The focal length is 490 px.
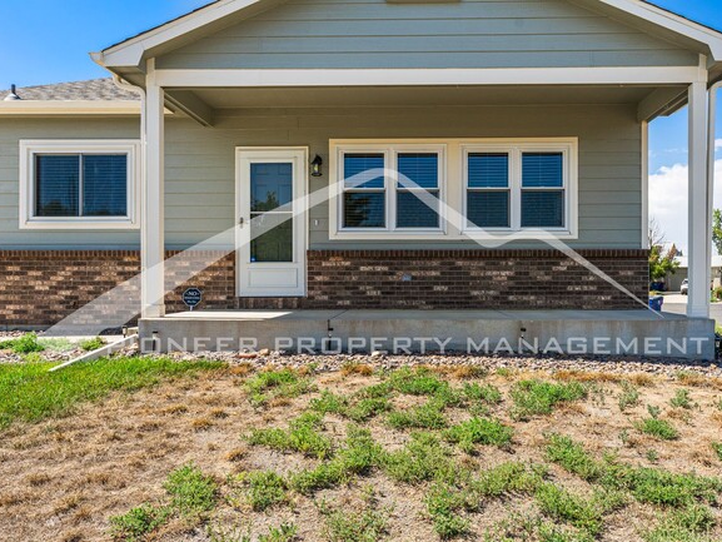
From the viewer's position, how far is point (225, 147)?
7.65 meters

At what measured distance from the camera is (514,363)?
5.27 metres

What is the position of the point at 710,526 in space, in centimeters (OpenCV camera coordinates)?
(158, 116, 218)

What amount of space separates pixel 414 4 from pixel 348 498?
561 cm

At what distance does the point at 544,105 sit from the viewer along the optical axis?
7382 mm

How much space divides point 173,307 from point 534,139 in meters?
6.18

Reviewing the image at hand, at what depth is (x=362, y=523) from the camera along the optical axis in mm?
2229

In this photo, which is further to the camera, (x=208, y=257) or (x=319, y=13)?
(x=208, y=257)

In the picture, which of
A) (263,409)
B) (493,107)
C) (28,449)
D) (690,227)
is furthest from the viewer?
(493,107)

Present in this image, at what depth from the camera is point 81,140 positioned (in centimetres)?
778

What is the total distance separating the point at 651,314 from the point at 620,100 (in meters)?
3.20

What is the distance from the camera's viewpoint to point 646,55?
5711 millimetres

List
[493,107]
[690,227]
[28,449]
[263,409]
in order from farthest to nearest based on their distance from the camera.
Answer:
[493,107] → [690,227] → [263,409] → [28,449]

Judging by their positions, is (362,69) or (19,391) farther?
(362,69)

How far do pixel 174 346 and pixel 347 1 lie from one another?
183 inches

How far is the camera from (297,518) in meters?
2.29

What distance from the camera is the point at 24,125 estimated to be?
7.80m

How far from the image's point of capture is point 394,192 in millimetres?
7579

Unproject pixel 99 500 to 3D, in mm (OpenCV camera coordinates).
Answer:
(-1306, 1146, 2481)

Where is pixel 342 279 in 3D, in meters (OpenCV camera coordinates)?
(-0.28, 0.13, 7.52)

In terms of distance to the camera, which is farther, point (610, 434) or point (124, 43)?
point (124, 43)

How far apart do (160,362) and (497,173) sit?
5432 millimetres

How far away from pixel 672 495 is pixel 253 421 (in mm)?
2628
